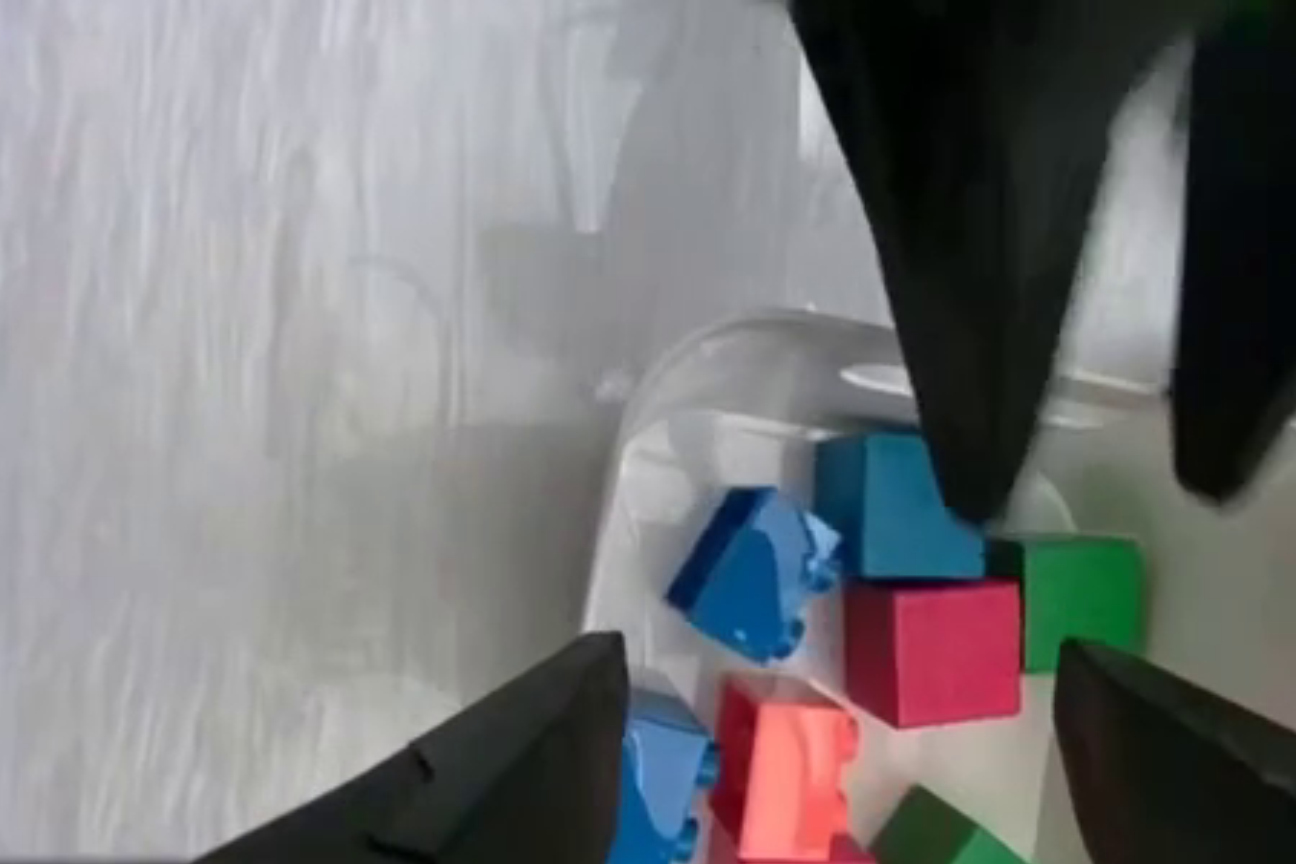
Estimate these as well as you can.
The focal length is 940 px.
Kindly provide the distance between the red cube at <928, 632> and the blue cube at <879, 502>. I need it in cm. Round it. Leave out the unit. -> 3
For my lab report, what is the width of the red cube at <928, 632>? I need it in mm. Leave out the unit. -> 40
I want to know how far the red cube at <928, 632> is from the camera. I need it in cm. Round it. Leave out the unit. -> 20
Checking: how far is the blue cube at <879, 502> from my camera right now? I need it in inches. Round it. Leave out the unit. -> 8
